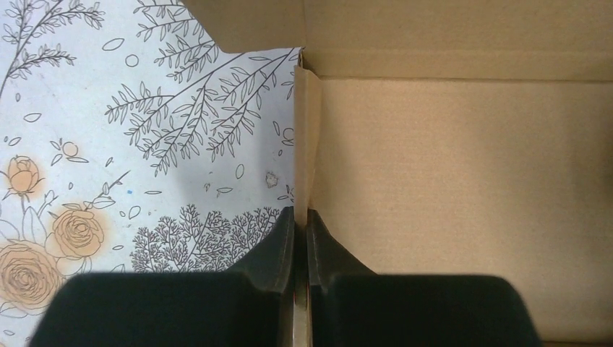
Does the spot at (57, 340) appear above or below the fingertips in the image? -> Below.
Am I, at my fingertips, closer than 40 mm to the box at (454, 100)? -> No.
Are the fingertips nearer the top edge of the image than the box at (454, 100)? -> No.
